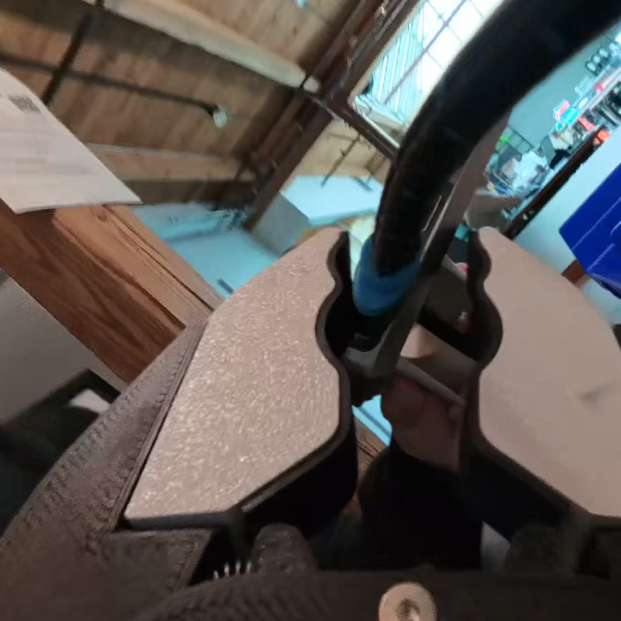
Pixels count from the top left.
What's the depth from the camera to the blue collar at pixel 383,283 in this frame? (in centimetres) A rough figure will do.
11 centimetres
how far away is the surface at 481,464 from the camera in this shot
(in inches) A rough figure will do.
3 inches
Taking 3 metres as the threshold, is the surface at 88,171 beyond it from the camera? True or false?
false
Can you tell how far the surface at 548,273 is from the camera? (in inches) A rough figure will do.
4 inches
